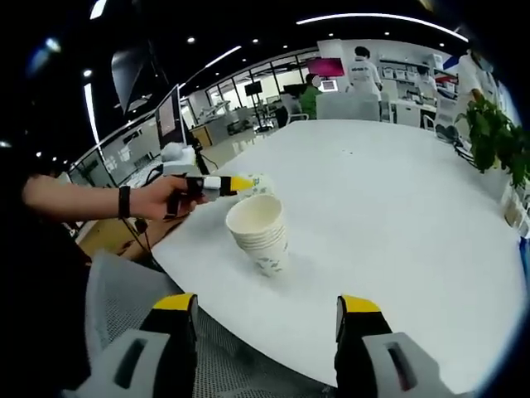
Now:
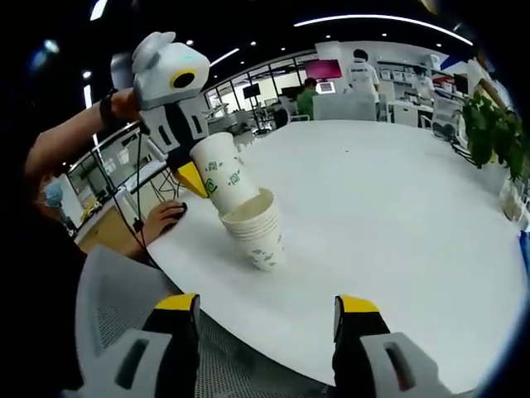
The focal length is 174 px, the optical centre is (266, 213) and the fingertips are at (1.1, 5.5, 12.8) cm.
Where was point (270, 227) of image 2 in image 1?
[277, 237]
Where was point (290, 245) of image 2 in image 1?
[294, 248]
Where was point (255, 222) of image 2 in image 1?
[262, 233]
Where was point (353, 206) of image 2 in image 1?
[356, 210]
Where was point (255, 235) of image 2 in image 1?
[262, 245]
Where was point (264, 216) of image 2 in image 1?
[272, 227]
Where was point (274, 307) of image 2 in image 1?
[279, 312]
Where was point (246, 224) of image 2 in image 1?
[253, 234]
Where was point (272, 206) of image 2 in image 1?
[279, 217]
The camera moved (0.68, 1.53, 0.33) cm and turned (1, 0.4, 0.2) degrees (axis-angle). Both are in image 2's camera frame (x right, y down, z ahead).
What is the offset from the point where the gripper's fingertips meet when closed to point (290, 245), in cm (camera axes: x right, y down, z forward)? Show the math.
Match in image 1: (294, 248)
Lens distortion: small
Corrected for the turn = (294, 248) rotated by (-1, -0.4, -0.2) degrees = (293, 251)
Parallax in y = 251 - 245 = 6 px, too small to triangulate
Depth by eye: about 29.3 cm
Right of the camera = (x - centre x) * depth / focal length = (290 - 266) * 29.3 / 174 = 4.0 cm
Down from the camera = (y - centre y) * depth / focal length = (245 - 213) * 29.3 / 174 = 5.4 cm
Offset = (right, down, depth) - fingertips = (4.0, 5.4, 29.3) - (1.1, 5.5, 12.8) = (2.9, -0.1, 16.5) cm
Would the fingertips close on that exact spot? no
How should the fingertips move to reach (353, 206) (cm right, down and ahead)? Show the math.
Match in image 1: (356, 210)
Lens distortion: small
Corrected for the turn = (356, 210) rotated by (-1, -0.4, -0.2) degrees = (354, 213)
Parallax in y = 213 - 206 = 7 px, too small to triangulate
Depth by eye: about 32.2 cm
Right of the camera: about 17.6 cm
Down from the camera: about -1.5 cm
Offset = (right, down, depth) - fingertips = (17.6, -1.5, 32.2) - (1.1, 5.5, 12.8) = (16.5, -7.0, 19.4) cm
Would the fingertips close on that exact spot? no
